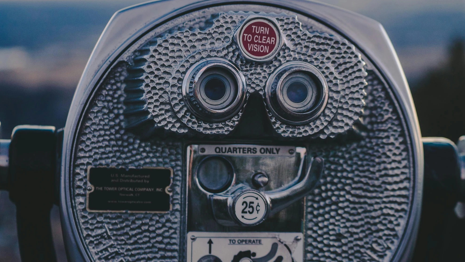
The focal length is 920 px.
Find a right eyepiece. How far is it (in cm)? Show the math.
Position in the image: (296, 93)
Edge pixels: (294, 61), (298, 124)
Span in pixels = sqrt((298 - 294)^2 + (124 - 61)^2) = 63 px
True span ≈ 5.0 cm
Distance from the camera = focal length * true span / span in pixels = 920 * 5.0 / 63 = 73.0 cm
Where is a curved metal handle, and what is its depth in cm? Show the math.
Position in the image: (267, 198)
Edge pixels: (214, 215), (320, 177)
Span in pixels = sqrt((320 - 214)^2 + (215 - 177)^2) = 113 px
True span ≈ 9.0 cm
Distance from the camera = focal length * true span / span in pixels = 920 * 9.0 / 113 = 73.3 cm
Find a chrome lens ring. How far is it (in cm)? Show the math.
Position in the image: (214, 89)
Edge pixels: (188, 69), (239, 110)
Span in pixels = sqrt((239 - 188)^2 + (110 - 69)^2) = 65 px
True span ≈ 5.1 cm
Distance from the camera = focal length * true span / span in pixels = 920 * 5.1 / 65 = 72.2 cm
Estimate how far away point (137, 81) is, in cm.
72.8
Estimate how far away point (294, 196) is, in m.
0.73
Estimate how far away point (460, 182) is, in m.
0.79
